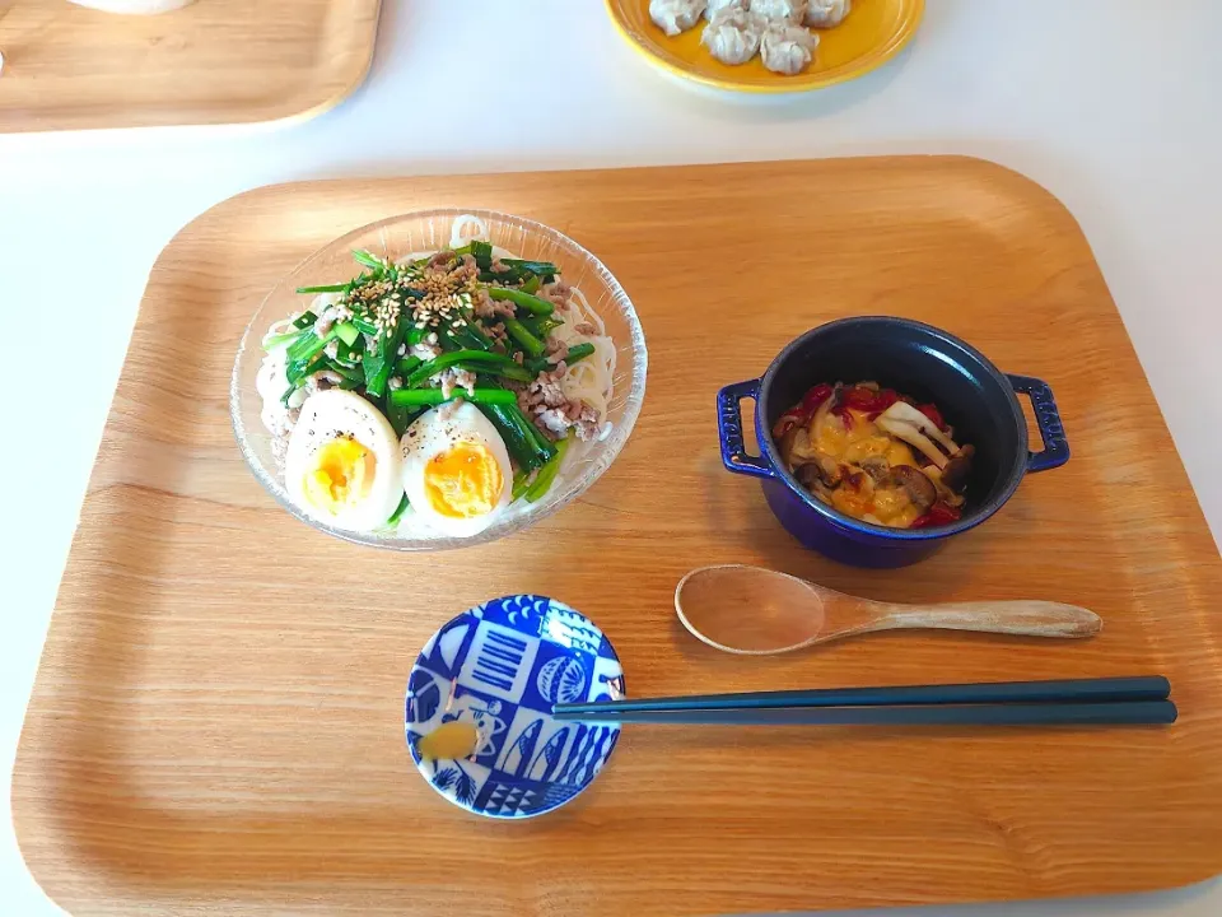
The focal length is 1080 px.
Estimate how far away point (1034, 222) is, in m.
0.517
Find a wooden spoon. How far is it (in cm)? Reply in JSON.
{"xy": [839, 614], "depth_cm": 40.9}
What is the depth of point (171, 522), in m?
0.445
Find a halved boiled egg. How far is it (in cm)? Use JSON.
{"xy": [344, 462], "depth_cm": 41.3}
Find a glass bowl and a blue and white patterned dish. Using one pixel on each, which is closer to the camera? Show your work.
Glass bowl: at (435, 238), depth ~ 49.8 cm
Blue and white patterned dish: at (513, 704), depth ~ 39.7 cm
Depths: 39.7 < 49.8
Answer: blue and white patterned dish
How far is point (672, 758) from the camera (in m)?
0.393
